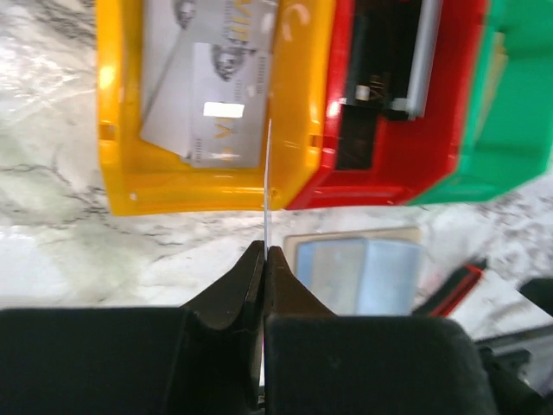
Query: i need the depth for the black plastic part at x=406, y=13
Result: approx. 260 mm
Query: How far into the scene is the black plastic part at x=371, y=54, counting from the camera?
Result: approx. 270 mm
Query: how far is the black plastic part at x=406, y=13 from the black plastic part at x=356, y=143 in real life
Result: approx. 106 mm
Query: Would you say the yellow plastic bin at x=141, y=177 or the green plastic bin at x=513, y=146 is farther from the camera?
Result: the green plastic bin
